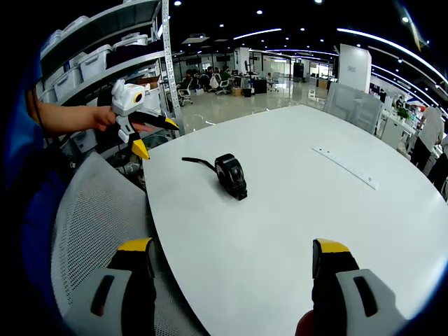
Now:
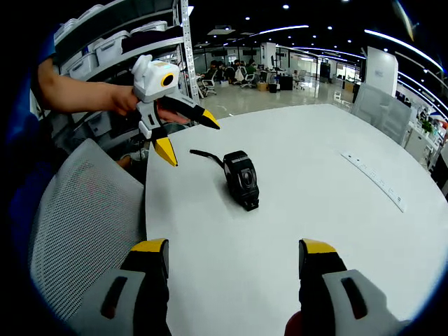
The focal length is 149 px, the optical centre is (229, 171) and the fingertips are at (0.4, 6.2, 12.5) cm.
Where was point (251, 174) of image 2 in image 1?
[239, 170]
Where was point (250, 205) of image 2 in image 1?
[240, 195]
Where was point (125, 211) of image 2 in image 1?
[133, 214]
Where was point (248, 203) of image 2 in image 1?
[239, 194]
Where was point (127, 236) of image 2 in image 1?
[137, 234]
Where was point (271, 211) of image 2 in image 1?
[260, 201]
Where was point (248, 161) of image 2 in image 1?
[236, 160]
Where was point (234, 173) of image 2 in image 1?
[226, 171]
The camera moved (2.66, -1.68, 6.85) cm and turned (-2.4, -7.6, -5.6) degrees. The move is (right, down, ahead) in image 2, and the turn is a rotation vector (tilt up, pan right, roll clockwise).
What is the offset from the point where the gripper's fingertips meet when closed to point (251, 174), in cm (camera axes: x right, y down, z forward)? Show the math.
Match in image 1: (239, 170)
Lens distortion: small
Without the rotation = (239, 170) rotated by (2.4, 7.6, 5.6) degrees = (260, 166)
Parallax in x = 260 - 251 = 9 px, too small to triangulate
Depth by eye ≈ 25.7 cm
Right of the camera = (x - centre x) × depth / focal length = (251 - 229) × 25.7 / 149 = 3.8 cm
Down from the camera = (y - centre y) × depth / focal length = (174 - 171) × 25.7 / 149 = 0.5 cm
From the fingertips = (right, down, depth) - fingertips = (3.8, 0.5, 25.7) - (0.4, 6.2, 12.5) = (3.4, -5.7, 13.2) cm
Between the fingers? no
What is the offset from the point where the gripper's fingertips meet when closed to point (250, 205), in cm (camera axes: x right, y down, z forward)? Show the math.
Match in image 1: (240, 195)
Lens distortion: small
Without the rotation = (240, 195) rotated by (2.4, 7.6, 5.6) degrees = (258, 191)
Parallax in y = 191 - 205 = -14 px
Pixels from centre = 191 - 171 = 20 px
Depth = (focal length × move down - pixels from centre × move ahead) / parallax = (149 × (-1.68) - 20 × 6.85) / (-14) = (-250.32 - 137) / (-14) = -387.32 / (-14) = 27.7 cm
Right of the camera ≈ 3.9 cm
Down from the camera ≈ 6.5 cm
From the fingertips = (right, down, depth) - fingertips = (3.9, 6.5, 27.7) - (0.4, 6.2, 12.5) = (3.5, 0.3, 15.2) cm
Between the fingers? no
